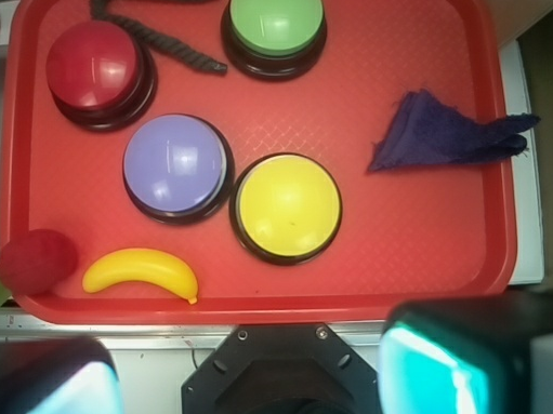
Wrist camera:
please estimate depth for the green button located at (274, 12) roughly 27 cm
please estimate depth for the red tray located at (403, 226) roughly 29 cm
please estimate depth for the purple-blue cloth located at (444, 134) roughly 29 cm
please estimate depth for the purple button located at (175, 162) roughly 25 cm
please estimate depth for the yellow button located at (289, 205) roughly 25 cm
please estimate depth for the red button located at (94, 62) roughly 25 cm
